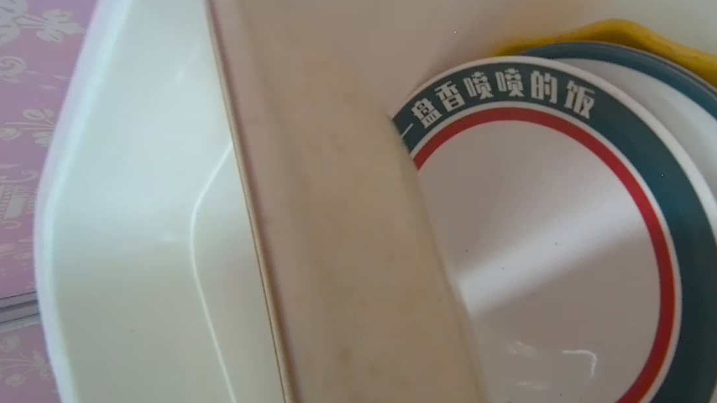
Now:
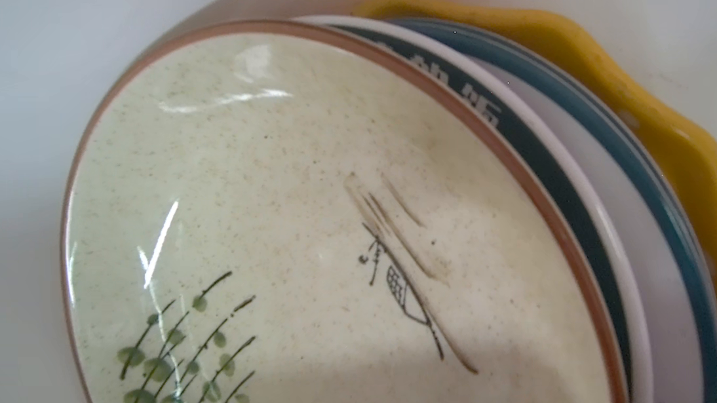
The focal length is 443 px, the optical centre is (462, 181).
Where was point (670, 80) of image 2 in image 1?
out of view
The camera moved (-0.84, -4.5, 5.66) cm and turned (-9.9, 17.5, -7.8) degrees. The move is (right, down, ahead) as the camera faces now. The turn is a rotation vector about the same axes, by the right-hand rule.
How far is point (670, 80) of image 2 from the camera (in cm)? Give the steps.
Match in image 1: out of view, so can't triangulate
Depth ≈ 14.6 cm
